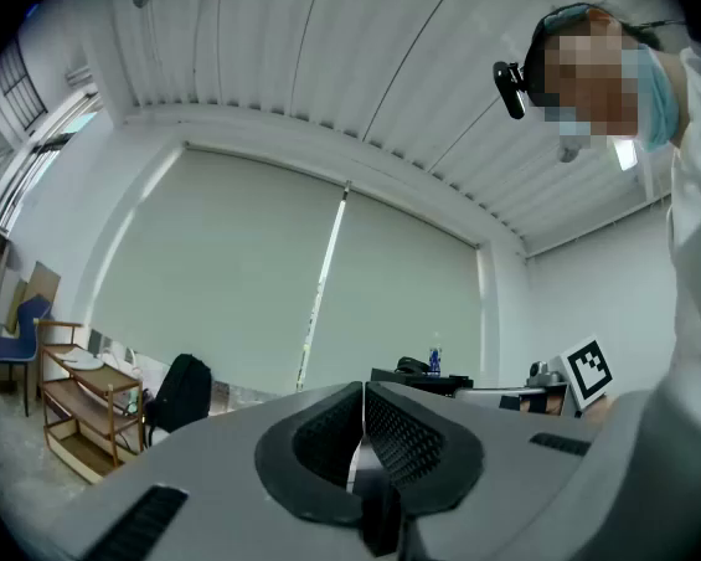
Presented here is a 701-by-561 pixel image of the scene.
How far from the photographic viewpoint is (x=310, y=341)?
1195 mm

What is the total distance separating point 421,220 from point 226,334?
2.05m

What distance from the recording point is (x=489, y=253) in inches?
76.27

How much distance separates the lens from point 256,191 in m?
1.41

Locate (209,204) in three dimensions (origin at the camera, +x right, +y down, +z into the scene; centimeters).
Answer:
(-112.5, -61.4, 124.5)

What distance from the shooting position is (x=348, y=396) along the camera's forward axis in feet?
0.28

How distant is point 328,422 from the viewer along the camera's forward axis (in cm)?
7.1

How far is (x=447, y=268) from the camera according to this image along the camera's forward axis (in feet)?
5.96

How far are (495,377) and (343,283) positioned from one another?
176.8 cm

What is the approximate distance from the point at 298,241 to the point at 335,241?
0.962 feet

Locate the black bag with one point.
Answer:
[183, 396]

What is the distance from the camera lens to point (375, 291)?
1.46 m

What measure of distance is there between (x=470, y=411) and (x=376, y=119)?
1.91 m

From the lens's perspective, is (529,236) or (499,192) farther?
(529,236)

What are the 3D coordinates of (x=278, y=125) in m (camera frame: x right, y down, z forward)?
(-0.646, -1.364, 1.339)

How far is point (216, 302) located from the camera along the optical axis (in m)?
1.09

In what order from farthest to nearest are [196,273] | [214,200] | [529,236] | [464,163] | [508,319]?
[529,236] → [508,319] → [464,163] → [214,200] → [196,273]

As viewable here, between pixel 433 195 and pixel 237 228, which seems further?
pixel 433 195
